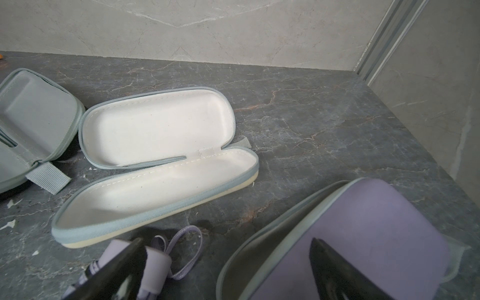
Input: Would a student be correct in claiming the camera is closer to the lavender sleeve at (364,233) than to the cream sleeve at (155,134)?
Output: yes
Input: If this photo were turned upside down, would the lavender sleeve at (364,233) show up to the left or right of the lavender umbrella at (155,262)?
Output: left
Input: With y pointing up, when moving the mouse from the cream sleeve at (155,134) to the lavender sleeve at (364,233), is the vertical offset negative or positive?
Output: negative
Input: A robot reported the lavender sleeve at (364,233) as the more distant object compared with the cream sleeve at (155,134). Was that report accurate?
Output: no
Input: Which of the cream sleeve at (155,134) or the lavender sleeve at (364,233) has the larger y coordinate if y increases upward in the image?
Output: the cream sleeve
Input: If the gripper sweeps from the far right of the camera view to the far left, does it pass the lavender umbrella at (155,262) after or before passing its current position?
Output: after
